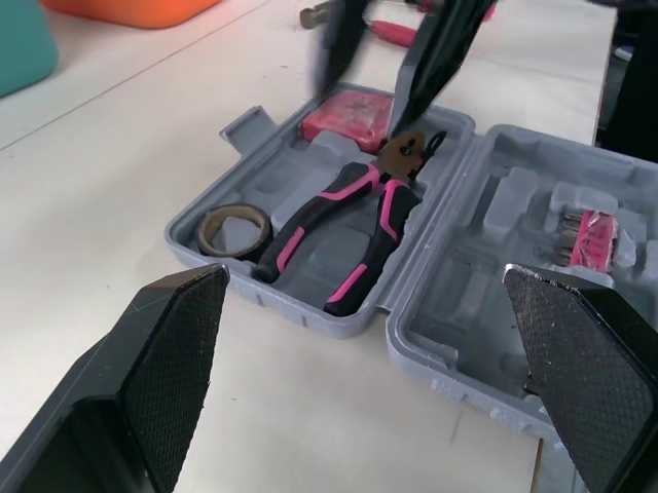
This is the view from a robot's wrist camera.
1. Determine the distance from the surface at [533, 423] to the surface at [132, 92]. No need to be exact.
38 centimetres
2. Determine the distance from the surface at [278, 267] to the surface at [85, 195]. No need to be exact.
15 centimetres
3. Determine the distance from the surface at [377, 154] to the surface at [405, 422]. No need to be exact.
17 centimetres
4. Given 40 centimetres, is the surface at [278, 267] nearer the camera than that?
Yes
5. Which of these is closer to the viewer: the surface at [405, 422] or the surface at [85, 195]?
The surface at [405, 422]
